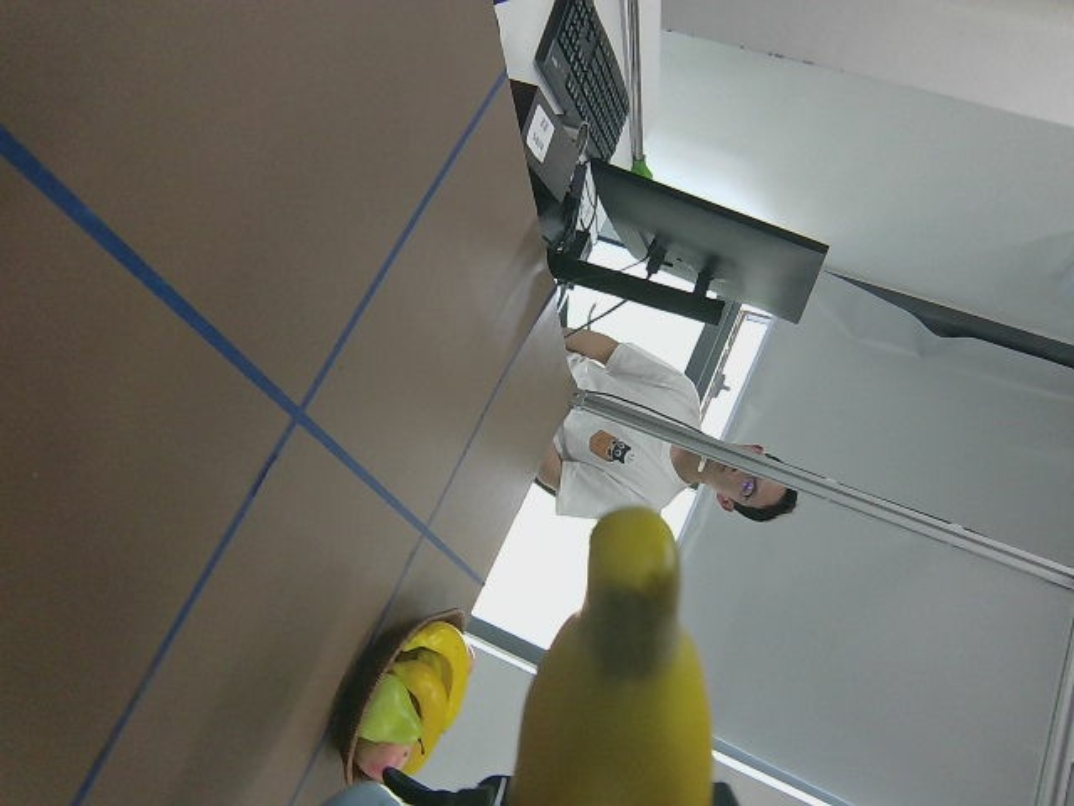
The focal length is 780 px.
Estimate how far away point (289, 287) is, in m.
0.576
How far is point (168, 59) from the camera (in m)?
0.412
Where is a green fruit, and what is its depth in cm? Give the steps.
Position in the image: (390, 721)
Endpoints: (369, 702), (422, 724)
Span in pixels = √((422 − 369)² + (724 − 702)²) = 57 px
Actual span ≈ 7.3 cm
Depth = focal length × actual span ÷ span in pixels = 780 × 7.3 ÷ 57 = 99.9 cm
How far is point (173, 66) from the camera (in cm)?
41.6
